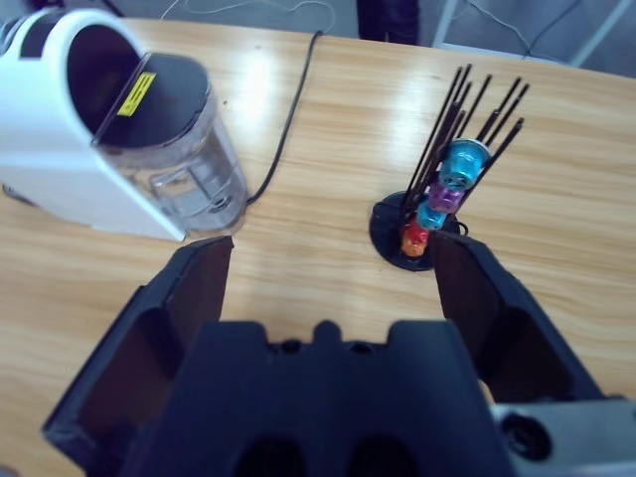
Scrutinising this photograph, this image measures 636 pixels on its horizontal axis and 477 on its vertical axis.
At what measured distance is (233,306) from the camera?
339 mm

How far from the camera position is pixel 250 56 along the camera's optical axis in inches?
19.69

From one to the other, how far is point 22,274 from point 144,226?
0.177 metres

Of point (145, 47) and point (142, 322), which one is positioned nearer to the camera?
point (142, 322)

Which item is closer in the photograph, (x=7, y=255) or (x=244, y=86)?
(x=7, y=255)

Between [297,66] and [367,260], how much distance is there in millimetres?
360

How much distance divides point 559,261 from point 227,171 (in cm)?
40.2

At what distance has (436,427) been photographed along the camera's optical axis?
43 mm

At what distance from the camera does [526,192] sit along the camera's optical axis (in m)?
0.393

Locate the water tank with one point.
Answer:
(190, 148)

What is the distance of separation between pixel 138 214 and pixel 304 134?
9.73 inches

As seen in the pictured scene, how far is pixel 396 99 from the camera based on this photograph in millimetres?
459

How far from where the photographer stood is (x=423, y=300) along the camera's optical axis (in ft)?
1.119

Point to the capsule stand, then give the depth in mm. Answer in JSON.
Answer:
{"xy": [437, 203], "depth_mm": 242}

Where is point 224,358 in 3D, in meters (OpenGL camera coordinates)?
(-0.019, -0.019, -0.053)

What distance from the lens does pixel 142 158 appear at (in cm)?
22.4

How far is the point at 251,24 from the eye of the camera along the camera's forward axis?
1740 millimetres

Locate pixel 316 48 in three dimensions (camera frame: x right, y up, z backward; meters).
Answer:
(-0.017, 0.352, -0.506)

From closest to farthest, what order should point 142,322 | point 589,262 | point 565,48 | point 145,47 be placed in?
point 142,322, point 589,262, point 145,47, point 565,48
